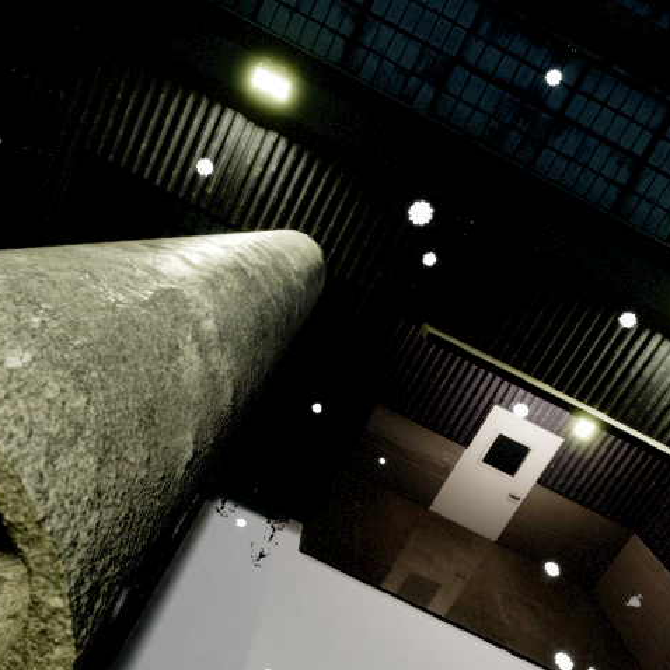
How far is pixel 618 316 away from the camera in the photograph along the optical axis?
579cm

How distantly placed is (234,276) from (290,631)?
4.73m

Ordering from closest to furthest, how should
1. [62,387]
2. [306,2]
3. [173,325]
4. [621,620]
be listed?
[62,387]
[173,325]
[306,2]
[621,620]

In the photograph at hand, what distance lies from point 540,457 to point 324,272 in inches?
233

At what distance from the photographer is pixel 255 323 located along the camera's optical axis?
6.75 feet

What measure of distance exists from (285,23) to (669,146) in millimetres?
4972

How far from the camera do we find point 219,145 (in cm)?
558

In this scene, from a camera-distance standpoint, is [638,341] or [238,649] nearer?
[238,649]

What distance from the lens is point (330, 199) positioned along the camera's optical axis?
566 centimetres

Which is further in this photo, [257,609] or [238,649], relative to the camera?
[257,609]

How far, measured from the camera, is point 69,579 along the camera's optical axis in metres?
0.74

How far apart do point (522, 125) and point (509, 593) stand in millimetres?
7315

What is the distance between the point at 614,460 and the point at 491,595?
340 centimetres

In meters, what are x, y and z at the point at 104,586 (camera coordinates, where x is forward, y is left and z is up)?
(0.84, 0.42, -0.45)

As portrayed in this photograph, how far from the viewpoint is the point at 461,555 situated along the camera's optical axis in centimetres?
804

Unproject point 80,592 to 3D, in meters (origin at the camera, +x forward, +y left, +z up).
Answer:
(0.77, 0.42, -0.42)

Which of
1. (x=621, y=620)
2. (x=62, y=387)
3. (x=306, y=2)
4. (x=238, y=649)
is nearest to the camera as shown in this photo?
(x=62, y=387)

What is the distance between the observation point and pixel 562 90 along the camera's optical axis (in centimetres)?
531

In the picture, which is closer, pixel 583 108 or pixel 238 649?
pixel 238 649

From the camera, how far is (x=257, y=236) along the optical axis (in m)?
3.58

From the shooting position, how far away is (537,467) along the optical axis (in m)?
8.56

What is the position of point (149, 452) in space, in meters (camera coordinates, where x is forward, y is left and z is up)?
(1.02, 0.41, -0.26)

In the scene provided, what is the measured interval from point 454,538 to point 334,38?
8293 mm
